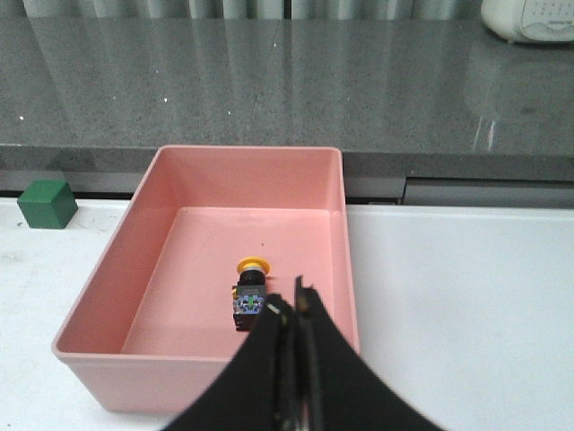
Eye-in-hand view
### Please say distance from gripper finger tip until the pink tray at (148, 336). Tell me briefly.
About 393 mm straight-line.

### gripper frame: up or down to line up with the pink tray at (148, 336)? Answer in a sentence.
Shift down.

